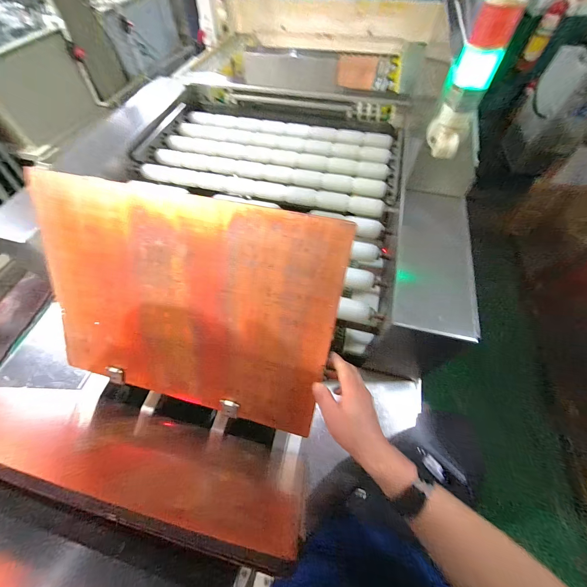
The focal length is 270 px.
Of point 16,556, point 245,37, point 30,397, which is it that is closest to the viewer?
point 16,556

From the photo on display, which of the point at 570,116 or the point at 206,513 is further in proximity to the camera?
the point at 570,116

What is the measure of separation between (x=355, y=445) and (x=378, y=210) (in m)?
0.55

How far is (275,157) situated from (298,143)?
0.336 feet

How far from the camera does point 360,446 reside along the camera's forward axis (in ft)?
1.18

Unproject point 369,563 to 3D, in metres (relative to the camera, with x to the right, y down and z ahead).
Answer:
(0.108, 0.384, 0.378)

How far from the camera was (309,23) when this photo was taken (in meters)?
1.21

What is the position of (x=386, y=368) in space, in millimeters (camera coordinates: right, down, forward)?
(231, 187, 664)

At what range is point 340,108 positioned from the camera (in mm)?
906

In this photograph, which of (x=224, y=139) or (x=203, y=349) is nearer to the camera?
(x=203, y=349)

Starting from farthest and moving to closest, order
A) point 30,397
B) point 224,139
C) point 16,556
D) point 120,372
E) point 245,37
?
point 245,37
point 224,139
point 30,397
point 120,372
point 16,556

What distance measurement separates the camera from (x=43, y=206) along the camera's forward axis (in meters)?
0.46

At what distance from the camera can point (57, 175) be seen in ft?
1.40

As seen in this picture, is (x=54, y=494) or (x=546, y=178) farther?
(x=546, y=178)

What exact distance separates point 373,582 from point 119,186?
0.68 m

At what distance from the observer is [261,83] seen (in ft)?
2.92

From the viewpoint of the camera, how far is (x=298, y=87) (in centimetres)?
89.3

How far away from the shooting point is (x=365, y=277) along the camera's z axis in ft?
1.91

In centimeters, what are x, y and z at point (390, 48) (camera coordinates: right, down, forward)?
(44.0, -110.7, 120.4)

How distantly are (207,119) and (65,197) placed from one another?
0.68 m

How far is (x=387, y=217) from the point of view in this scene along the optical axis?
786 millimetres

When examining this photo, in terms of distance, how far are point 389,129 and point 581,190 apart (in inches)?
55.08

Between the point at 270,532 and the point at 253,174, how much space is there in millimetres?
818
